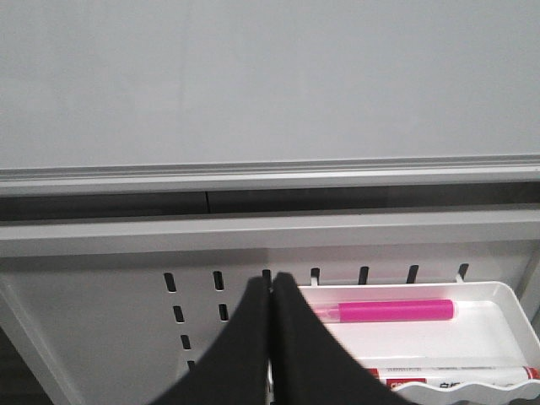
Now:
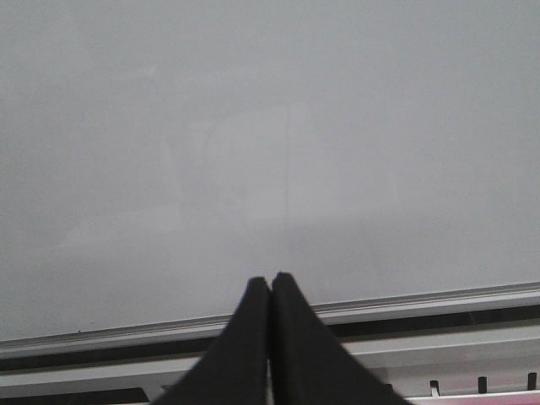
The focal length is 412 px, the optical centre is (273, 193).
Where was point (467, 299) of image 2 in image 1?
[367, 170]
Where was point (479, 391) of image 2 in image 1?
[359, 281]
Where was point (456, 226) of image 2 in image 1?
[374, 72]
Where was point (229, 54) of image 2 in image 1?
out of view
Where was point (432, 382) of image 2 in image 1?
[313, 270]
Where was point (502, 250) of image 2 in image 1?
[417, 112]
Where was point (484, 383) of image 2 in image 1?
[366, 272]
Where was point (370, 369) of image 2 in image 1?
[249, 251]
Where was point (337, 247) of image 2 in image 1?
[228, 82]
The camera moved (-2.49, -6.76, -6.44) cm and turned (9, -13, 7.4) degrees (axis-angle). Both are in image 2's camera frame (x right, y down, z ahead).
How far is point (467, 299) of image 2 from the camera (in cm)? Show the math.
In image 1: (367, 170)
Lens distortion: small
Without the rotation = (367, 170) rotated by (-9, 13, -7.4) degrees = (473, 216)
Shift in y = 216 - 299 = -83 px
Pixels from centre = 216 - 193 = 23 px
Depth = (focal length * move down - pixels from centre * move ahead) / shift = (412 * (-6.76) - 23 * (-6.44)) / (-83) = (-2785.12 - (-148.12)) / (-83) = -2637 / (-83) = 31.8 cm
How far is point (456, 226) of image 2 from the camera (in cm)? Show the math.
In image 1: (374, 72)
Lens distortion: small
Without the rotation = (374, 72) rotated by (-9, 13, -7.4) degrees = (461, 114)
Shift in y = 114 - 226 = -112 px
Pixels from centre = 114 - 193 = -79 px
Depth = (focal length * move down - pixels from centre * move ahead) / shift = (412 * (-6.76) - (-79) * (-6.44)) / (-112) = (-2785.12 - 508.76) / (-112) = -3293.88 / (-112) = 29.4 cm
